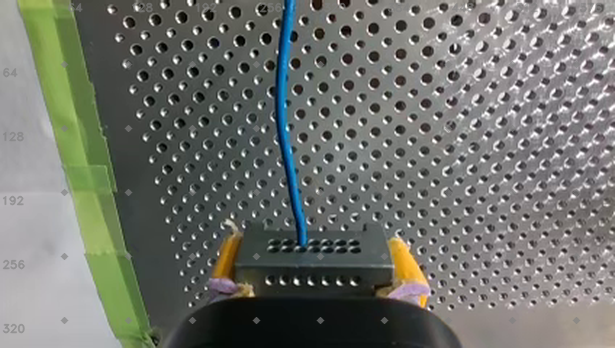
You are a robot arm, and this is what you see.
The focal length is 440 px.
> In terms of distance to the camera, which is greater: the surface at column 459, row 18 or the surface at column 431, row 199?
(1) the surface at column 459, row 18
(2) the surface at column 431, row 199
(2)
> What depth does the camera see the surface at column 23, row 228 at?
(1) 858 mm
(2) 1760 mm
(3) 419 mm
(3)
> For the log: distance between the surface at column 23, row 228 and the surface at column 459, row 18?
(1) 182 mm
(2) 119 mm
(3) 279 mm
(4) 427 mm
(4)
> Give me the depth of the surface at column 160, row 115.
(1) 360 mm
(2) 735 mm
(1)
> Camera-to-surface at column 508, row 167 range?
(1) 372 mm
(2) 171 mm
(1)
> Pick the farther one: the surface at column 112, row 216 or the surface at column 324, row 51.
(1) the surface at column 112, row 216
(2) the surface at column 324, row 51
(1)
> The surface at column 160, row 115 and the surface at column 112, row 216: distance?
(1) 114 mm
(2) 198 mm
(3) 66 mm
(1)
